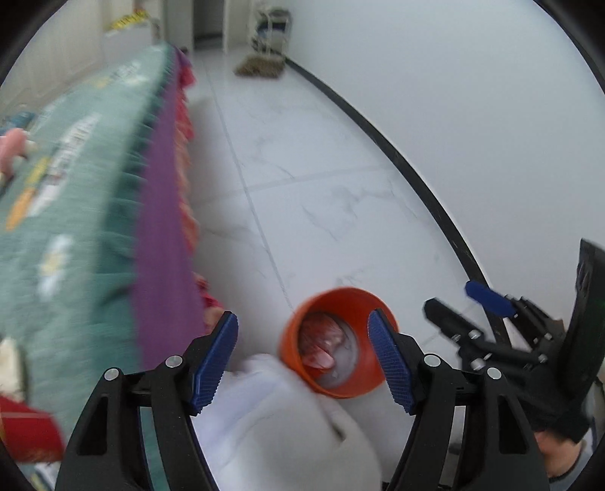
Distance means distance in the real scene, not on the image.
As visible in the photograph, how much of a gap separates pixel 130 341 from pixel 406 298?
2.727 feet

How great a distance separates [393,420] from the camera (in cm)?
58.8

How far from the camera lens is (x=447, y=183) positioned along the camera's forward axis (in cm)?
85.2

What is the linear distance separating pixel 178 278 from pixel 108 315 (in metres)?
0.16

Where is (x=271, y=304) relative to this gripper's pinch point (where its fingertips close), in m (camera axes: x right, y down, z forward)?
(-0.091, 0.102, 0.575)

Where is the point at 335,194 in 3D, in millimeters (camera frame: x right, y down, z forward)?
(142, -272, 939)

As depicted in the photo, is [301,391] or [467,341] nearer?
[467,341]

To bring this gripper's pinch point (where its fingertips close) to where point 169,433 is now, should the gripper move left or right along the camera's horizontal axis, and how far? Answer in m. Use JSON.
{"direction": "left", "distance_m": 0.035}

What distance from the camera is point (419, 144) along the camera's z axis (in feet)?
2.97

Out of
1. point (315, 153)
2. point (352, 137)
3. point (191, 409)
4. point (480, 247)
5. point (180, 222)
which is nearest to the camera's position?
point (191, 409)

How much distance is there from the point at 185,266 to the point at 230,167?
73.4cm

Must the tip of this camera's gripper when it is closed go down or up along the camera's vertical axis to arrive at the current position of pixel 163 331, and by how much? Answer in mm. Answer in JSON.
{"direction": "down", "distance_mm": 36}

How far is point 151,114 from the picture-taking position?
0.31m

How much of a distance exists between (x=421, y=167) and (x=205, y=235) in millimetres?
1002

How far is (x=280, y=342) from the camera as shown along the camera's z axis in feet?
2.17

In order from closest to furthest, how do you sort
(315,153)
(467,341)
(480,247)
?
(467,341) → (480,247) → (315,153)

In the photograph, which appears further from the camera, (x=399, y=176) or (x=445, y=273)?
(x=399, y=176)

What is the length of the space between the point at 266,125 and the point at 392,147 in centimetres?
69.0

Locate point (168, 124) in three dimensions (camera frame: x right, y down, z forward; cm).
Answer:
(-31.5, -32.1, 41.5)

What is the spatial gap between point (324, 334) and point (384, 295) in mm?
275

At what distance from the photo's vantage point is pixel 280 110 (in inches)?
47.33

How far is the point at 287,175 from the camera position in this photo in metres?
0.94

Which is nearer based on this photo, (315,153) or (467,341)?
(467,341)

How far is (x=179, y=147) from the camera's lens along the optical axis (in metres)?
0.56

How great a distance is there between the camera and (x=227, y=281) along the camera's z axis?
0.71 metres

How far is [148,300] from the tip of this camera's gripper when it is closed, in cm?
15.6

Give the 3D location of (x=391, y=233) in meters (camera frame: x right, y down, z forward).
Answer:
(0.366, -0.109, 0.897)
